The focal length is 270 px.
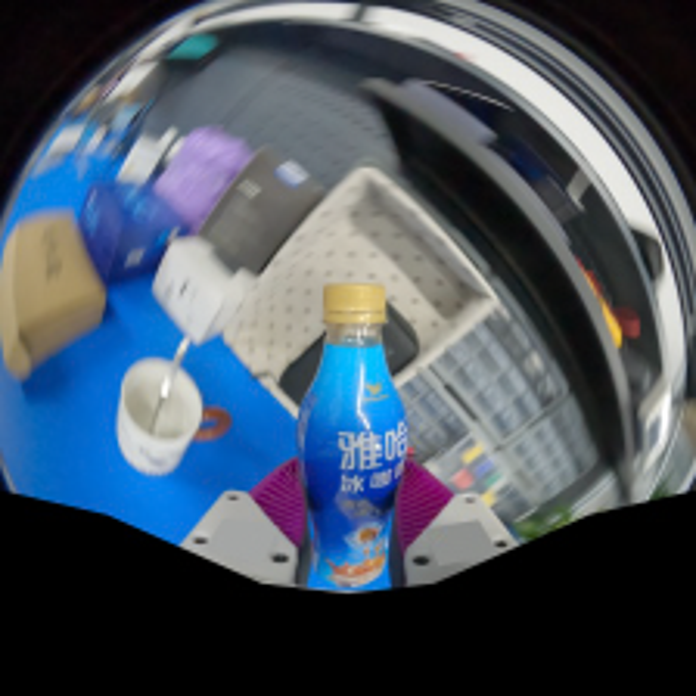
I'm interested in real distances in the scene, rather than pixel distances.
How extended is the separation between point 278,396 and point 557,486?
0.70 metres

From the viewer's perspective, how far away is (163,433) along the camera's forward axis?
0.733ft

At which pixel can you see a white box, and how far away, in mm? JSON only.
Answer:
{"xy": [194, 287], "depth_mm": 347}

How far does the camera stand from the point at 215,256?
15.82 inches

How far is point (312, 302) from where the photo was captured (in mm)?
452

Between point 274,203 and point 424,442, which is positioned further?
point 424,442

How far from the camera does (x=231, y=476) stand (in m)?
0.28

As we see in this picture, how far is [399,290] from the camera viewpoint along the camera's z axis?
0.41m

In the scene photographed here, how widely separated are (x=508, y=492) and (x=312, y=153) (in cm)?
89.5

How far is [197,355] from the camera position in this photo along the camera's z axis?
360 mm

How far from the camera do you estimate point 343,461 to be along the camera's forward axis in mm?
99

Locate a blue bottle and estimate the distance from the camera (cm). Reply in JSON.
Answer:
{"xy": [355, 436], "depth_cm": 9.9}

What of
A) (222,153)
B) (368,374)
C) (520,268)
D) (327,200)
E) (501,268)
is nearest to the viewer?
(368,374)

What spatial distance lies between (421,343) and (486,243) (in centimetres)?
30.1

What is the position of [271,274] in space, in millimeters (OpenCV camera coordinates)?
(-114, -105, 378)

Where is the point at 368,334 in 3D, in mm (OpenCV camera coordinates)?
(7, -5, 107)

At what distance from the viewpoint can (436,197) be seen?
1.668 ft

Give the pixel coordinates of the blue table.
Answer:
(57,194)

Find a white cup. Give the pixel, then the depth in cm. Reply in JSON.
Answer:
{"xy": [156, 411], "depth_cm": 20.4}

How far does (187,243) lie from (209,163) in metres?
0.17

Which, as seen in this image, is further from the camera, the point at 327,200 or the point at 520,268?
the point at 520,268
